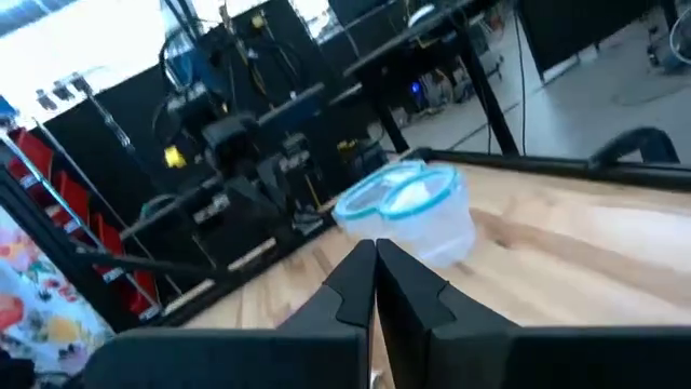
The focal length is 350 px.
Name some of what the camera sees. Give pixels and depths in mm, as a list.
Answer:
- round container [408, 211]: 389 mm

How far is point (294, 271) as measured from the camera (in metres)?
0.663

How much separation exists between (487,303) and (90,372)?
14.21 inches

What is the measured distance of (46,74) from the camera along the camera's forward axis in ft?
7.426

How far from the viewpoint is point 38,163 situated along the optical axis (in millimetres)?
2008

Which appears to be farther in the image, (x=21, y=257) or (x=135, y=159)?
(x=135, y=159)

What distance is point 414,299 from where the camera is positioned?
0.068 m

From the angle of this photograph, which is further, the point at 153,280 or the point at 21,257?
the point at 153,280

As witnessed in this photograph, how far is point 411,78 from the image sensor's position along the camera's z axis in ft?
4.477

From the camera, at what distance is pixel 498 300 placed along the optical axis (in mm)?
337

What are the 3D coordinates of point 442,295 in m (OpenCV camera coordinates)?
(0.020, 0.020, 0.069)

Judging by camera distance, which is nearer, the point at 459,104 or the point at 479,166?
the point at 479,166

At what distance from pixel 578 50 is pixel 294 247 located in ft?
11.956

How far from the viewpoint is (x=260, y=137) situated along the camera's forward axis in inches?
18.59

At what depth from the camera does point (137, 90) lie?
7.537ft

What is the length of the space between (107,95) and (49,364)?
63.63 inches

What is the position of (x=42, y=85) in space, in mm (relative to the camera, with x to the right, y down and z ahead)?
(-1936, -716, 2248)

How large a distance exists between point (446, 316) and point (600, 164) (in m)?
0.451
